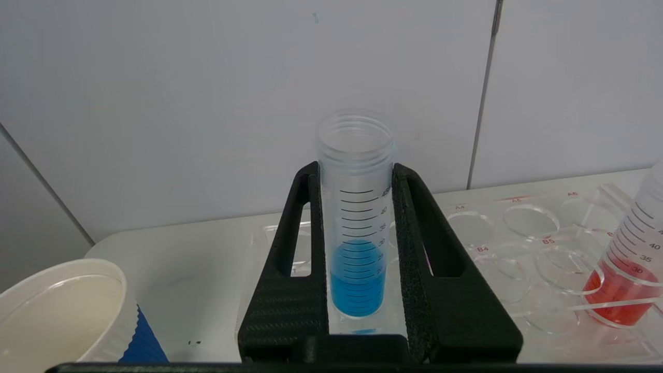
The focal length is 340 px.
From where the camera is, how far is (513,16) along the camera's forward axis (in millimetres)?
241

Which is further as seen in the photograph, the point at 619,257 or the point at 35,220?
the point at 35,220

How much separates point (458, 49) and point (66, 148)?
1.098 ft

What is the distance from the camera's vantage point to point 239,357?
243 millimetres

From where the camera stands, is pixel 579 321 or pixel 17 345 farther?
pixel 579 321

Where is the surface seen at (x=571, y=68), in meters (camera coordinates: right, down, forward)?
(0.198, -0.094, 0.269)

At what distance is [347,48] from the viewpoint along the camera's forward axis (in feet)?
0.812

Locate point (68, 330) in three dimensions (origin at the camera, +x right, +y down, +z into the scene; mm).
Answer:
(-144, 81, 183)

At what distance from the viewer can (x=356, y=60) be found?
0.831 feet

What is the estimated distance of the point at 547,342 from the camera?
0.703ft

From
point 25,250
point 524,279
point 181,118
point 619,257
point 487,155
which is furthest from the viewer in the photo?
point 25,250

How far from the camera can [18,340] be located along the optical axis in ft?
0.580

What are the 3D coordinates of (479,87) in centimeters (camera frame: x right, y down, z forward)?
(12.4, -7.9, 27.3)

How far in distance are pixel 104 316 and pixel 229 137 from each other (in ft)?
0.517

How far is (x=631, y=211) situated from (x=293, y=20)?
0.224m

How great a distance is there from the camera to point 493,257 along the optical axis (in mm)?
269

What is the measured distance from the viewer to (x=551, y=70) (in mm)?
268

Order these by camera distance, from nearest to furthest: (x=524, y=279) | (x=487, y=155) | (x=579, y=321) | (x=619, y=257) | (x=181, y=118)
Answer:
(x=619, y=257) < (x=579, y=321) < (x=524, y=279) < (x=181, y=118) < (x=487, y=155)

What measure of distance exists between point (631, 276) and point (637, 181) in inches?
9.49

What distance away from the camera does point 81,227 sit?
0.344m

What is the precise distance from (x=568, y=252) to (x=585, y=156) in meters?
0.110

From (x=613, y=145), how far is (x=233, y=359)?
15.30 inches

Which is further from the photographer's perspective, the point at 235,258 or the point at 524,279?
the point at 235,258
